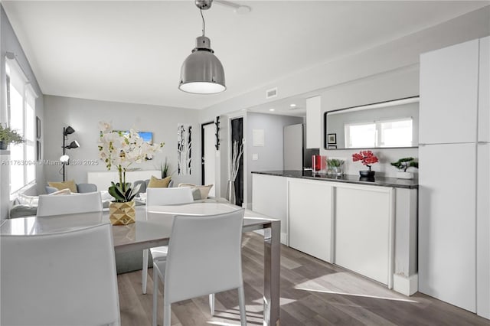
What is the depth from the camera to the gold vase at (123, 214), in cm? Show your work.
Edge pixels: (109, 213), (135, 213)
True size parallel to the image plane ≈ 15.9 cm
Size in the image = 135 − 109 = 26 px
Focal length ≈ 280 px
Distance from the camera = focal length × true size / size in the image = 280 × 15.9 / 26 = 171.2 cm
